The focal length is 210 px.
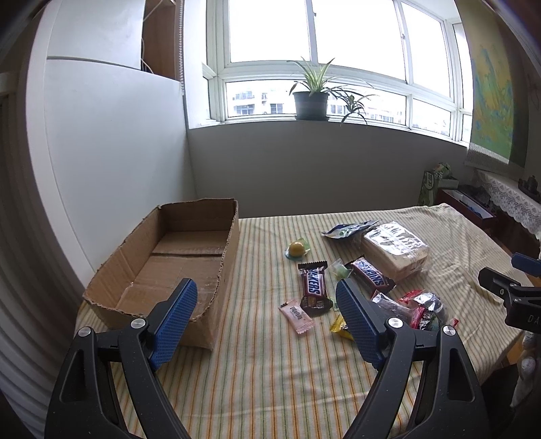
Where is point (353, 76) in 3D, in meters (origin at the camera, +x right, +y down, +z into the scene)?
(0.662, -1.131, 1.185)

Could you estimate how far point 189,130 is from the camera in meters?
0.708

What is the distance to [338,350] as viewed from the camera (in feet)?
0.580

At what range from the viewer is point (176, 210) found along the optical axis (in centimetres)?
37.9

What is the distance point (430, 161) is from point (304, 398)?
1.143 metres

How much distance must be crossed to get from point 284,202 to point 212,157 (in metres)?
0.353

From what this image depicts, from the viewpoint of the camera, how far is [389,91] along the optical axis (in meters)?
1.241

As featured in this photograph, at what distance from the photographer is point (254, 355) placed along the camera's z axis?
181 mm

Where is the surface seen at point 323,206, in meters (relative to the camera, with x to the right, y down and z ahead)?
(0.249, -0.081, 0.888)

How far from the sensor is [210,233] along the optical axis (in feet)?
1.256

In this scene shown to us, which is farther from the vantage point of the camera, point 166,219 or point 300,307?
point 166,219

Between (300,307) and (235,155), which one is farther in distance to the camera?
(235,155)

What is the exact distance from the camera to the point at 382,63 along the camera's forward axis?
1133 mm

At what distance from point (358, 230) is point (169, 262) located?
0.313 m

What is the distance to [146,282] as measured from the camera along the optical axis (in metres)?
0.268

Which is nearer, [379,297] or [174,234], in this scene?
[379,297]

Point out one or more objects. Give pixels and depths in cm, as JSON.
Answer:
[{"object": "small pink wrapper", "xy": [296, 315], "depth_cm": 21.5}]

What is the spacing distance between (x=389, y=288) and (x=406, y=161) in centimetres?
84.7
